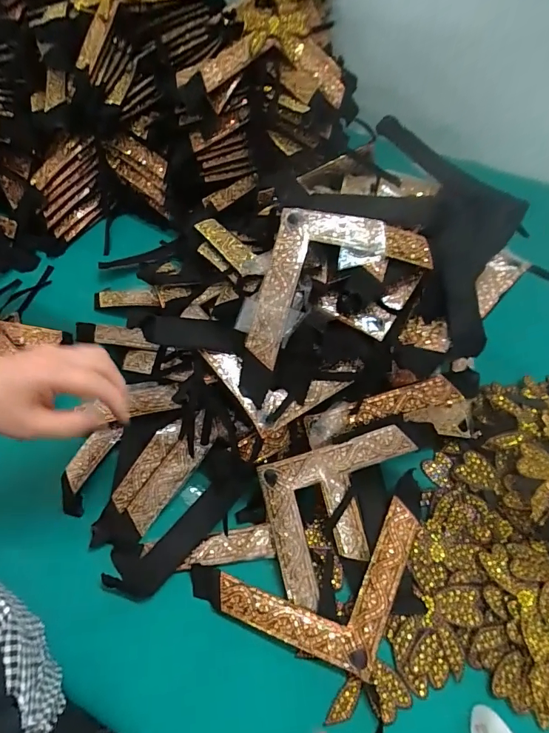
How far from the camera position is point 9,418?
11.54 inches

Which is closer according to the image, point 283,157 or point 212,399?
point 212,399

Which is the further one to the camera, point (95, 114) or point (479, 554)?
point (95, 114)

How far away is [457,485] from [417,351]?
0.16m

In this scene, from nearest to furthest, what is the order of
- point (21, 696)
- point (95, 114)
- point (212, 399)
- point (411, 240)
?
1. point (21, 696)
2. point (411, 240)
3. point (212, 399)
4. point (95, 114)

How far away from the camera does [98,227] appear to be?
24.92 inches

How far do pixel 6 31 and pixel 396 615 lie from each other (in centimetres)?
89.0

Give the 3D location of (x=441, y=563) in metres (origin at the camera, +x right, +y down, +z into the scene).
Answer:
(0.160, 0.188, 0.398)

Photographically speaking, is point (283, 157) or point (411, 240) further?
point (283, 157)

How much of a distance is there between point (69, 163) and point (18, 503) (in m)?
0.47

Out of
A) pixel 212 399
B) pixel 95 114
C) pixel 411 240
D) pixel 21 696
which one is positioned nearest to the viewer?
pixel 21 696

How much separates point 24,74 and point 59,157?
0.15m

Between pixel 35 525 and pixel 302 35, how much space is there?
70.8 centimetres

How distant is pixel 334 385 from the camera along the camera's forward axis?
1.282 feet

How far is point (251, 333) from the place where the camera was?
36.7 centimetres

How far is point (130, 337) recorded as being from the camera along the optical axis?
0.49 metres

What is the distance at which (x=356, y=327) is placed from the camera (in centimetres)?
39.6

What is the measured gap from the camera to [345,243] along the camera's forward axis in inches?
14.91

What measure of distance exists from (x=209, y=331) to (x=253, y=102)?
42.6 centimetres

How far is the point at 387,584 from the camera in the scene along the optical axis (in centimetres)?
37.4

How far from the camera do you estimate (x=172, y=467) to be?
42.3cm

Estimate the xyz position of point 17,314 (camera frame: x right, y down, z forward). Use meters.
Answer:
(-0.340, -0.069, 0.549)

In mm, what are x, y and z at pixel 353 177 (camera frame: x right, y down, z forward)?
(90, -216, 475)
